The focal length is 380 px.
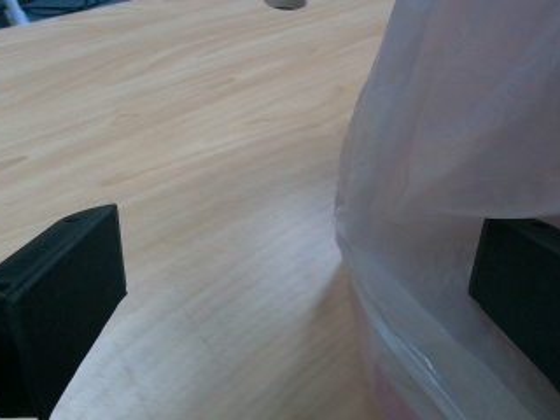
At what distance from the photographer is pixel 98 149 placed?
0.868ft

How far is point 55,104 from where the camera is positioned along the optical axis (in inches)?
11.51

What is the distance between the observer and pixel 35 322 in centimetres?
6.1

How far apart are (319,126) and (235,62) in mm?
114

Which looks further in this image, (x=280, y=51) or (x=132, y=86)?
(x=280, y=51)

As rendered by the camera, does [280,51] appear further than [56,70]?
Yes

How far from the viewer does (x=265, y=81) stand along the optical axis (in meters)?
0.334

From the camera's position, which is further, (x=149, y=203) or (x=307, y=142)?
(x=307, y=142)

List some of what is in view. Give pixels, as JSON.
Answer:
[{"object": "bag", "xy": [504, 112]}]

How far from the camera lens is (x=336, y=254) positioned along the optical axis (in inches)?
8.94

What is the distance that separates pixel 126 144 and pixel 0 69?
0.157 meters

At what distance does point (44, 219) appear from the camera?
0.224m

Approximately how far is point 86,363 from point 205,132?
175 millimetres

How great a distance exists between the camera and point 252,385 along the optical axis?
177mm

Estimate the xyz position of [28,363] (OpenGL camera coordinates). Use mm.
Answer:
(-41, -25, -60)

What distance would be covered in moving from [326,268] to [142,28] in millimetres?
315

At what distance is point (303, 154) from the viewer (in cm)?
27.9

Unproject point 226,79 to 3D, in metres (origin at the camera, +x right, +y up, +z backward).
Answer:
(-0.047, 0.115, -0.332)
